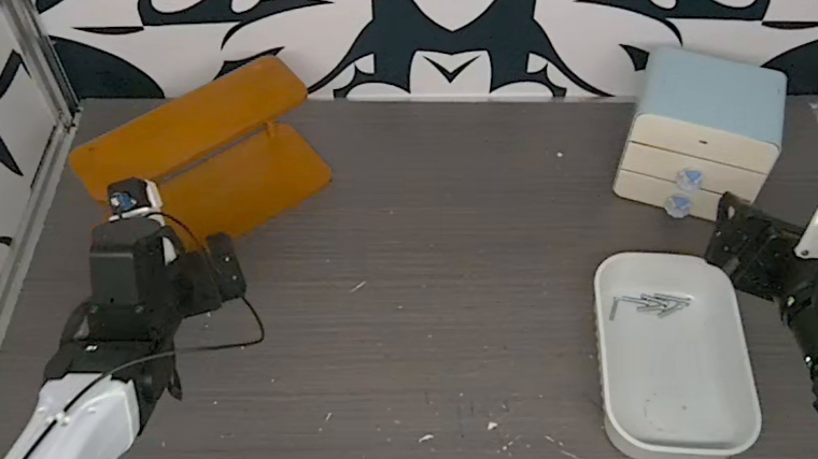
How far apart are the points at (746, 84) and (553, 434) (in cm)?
50.3
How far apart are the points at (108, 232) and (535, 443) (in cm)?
51.0
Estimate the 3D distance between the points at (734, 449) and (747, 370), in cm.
9.5
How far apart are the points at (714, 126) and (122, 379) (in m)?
0.73
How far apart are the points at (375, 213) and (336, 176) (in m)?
0.08
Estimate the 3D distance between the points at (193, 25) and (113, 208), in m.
0.48
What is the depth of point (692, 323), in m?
0.99
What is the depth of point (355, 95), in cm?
124.9
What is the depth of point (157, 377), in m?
0.64
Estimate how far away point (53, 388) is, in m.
0.58
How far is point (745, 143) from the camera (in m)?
0.97
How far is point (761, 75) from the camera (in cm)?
103.8
